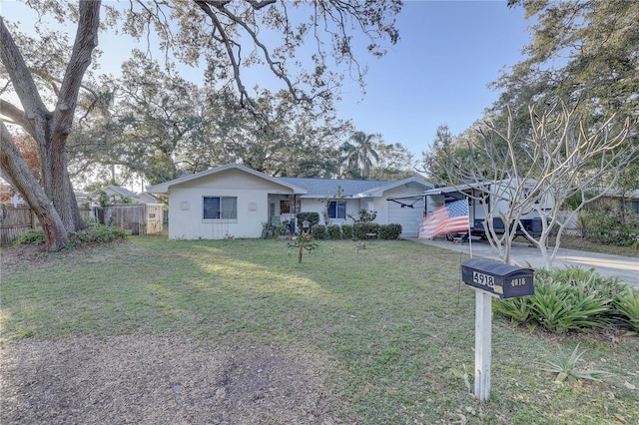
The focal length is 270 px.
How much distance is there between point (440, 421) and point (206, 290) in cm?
434

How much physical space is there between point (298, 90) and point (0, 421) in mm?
11105

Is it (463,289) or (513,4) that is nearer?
(463,289)

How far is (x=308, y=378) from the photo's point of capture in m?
2.53

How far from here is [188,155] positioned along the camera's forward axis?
2162cm

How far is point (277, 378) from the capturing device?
2531 mm

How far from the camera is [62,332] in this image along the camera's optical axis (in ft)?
11.2

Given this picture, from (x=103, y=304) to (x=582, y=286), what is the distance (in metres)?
7.22

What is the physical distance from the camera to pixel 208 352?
9.75 ft

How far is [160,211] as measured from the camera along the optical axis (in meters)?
18.5

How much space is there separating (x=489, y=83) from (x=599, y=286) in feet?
40.7

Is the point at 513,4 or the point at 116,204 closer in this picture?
the point at 513,4

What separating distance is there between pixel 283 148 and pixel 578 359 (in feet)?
73.3

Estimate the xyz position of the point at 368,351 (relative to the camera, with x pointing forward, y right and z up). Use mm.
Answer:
(3002, 545, -1536)

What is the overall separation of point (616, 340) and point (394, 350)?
2802mm

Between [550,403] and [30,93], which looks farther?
[30,93]

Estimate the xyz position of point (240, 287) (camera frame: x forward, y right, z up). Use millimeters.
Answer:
(5324, -1553, -1475)

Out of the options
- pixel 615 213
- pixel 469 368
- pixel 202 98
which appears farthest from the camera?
pixel 202 98

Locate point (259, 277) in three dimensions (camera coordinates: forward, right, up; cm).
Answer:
(607, -135, -146)

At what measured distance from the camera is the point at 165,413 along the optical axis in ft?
6.81

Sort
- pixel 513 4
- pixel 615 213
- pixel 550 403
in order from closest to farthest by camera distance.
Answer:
pixel 550 403 < pixel 513 4 < pixel 615 213

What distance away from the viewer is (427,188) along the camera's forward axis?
15.5 m

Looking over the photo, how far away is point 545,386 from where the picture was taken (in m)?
2.44
